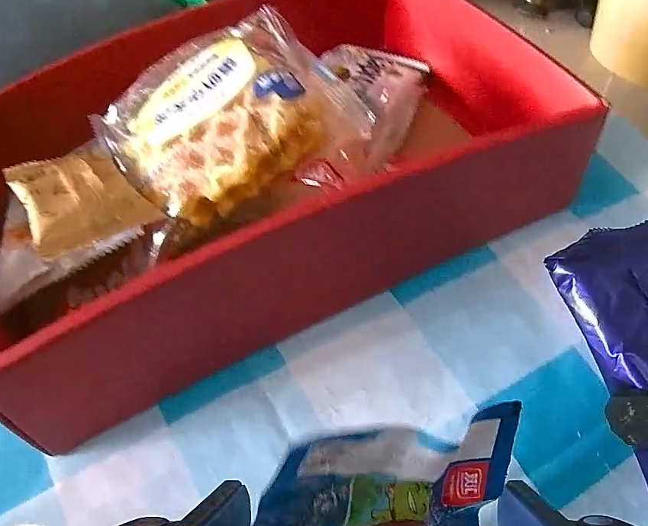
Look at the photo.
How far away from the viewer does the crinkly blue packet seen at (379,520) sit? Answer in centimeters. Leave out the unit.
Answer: 12.1
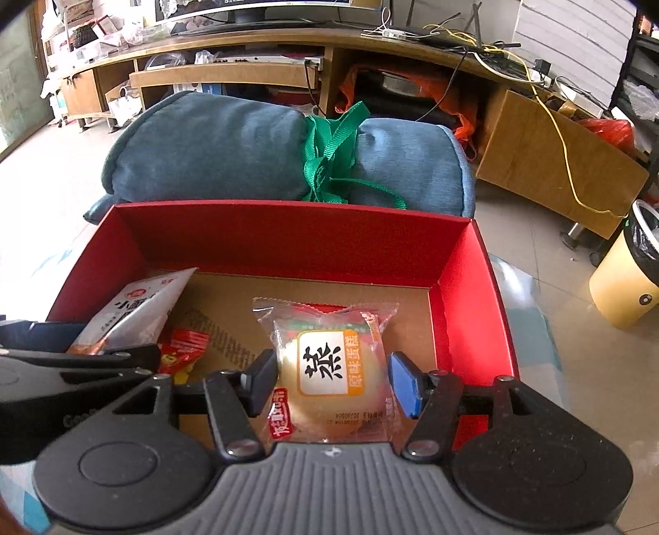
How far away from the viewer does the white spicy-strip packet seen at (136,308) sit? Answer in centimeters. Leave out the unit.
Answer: 17.3
